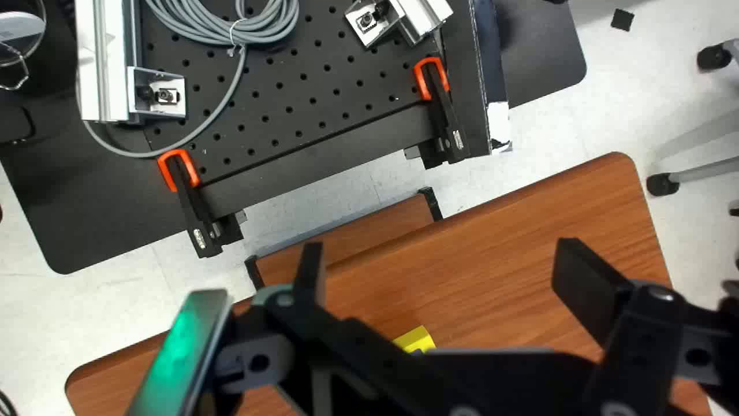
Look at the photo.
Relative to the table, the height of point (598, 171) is 0 cm.
